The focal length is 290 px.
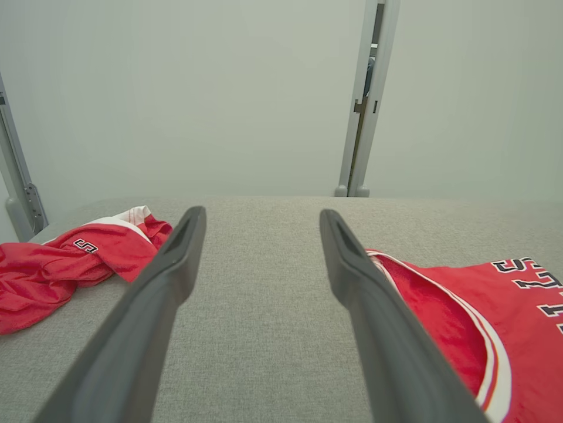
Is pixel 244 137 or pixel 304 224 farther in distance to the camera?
pixel 244 137

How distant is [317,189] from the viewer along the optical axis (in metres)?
0.936

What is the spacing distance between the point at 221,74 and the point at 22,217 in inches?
26.79

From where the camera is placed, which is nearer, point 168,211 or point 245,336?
point 245,336

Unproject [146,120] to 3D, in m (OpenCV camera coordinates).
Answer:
(-0.384, -0.261, 0.772)

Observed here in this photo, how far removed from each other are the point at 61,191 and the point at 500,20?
1.344 m

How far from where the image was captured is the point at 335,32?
2.411 feet

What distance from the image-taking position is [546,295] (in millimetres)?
285

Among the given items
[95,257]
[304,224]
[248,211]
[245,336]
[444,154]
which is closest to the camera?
[245,336]

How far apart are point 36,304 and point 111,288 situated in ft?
0.220

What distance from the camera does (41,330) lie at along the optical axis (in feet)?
0.792

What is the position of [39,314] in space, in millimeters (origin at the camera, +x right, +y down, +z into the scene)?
(-227, 98, 245)

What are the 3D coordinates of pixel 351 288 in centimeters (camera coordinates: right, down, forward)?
(2.0, 2.2, 8.5)

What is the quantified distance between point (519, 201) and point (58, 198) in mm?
1206

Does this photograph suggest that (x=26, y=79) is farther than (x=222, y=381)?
Yes

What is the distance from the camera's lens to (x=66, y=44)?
25.91 inches

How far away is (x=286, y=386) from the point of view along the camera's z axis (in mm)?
225

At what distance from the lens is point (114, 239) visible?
0.964 feet

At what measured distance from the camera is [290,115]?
0.817 metres

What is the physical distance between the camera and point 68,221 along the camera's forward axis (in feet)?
1.404

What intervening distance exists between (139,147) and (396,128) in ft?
2.500

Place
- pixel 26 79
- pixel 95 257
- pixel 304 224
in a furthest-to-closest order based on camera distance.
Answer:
1. pixel 26 79
2. pixel 304 224
3. pixel 95 257

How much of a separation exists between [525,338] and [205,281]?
0.289 metres
